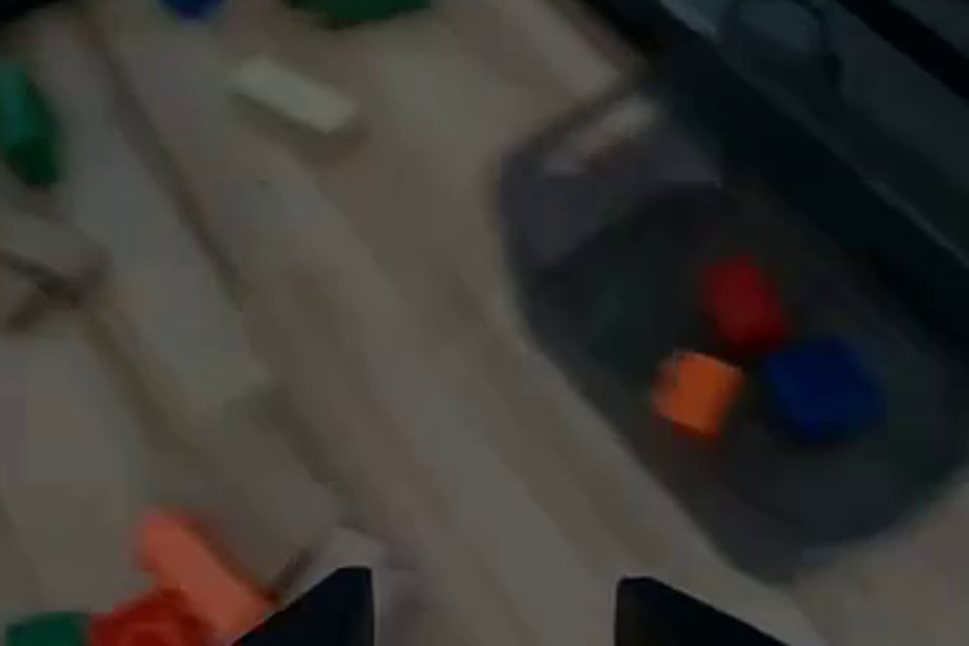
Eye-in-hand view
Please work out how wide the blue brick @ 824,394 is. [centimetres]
4.0

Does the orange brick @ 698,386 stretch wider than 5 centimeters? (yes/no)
no

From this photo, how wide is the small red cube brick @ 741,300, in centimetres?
2.6

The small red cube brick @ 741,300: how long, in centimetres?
4.1

